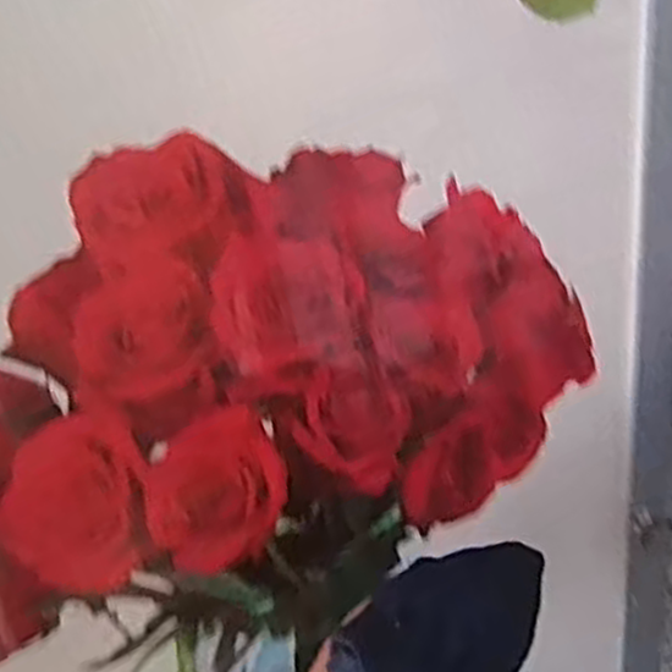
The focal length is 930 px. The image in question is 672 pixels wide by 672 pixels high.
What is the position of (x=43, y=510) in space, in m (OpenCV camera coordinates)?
(-0.111, 0.067, 0.372)

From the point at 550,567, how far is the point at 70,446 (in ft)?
1.368

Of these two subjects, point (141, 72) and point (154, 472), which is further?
point (141, 72)

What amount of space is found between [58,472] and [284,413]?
0.091 m

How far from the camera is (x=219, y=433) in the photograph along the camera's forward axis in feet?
1.287

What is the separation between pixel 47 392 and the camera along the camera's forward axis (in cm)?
35.1

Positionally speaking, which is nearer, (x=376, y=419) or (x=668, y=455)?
(x=376, y=419)

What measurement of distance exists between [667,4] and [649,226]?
0.103 m

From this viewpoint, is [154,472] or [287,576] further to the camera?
[287,576]

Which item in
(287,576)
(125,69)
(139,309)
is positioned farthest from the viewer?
(125,69)

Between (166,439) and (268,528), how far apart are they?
73 mm

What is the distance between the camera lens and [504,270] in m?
0.420

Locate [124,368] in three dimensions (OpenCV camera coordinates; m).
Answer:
(-0.078, 0.012, 0.361)

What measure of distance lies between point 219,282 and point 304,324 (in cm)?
4.3

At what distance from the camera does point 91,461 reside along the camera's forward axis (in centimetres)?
37.2

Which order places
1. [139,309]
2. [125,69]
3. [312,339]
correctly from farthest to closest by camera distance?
[125,69] → [312,339] → [139,309]

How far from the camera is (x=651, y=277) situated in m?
0.454

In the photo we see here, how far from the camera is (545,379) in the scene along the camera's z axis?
1.525ft

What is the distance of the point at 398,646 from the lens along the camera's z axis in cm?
33.7

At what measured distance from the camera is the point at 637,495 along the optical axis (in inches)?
20.60

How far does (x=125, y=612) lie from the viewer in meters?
0.413

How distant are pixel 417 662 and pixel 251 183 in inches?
7.29

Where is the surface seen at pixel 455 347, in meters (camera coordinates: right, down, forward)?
(0.055, 0.006, 0.425)
